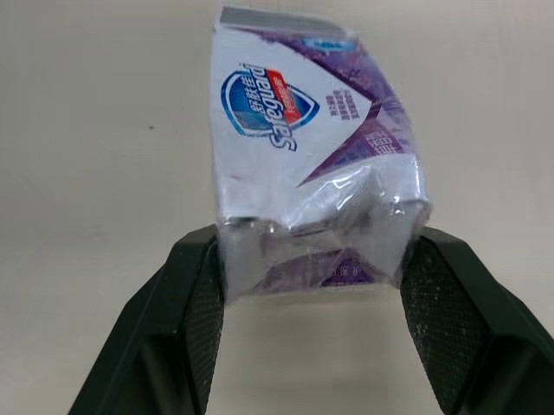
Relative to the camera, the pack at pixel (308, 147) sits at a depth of 9cm.
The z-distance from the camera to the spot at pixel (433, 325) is 8cm.
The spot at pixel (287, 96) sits 10cm from the camera.
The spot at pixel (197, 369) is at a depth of 7cm.
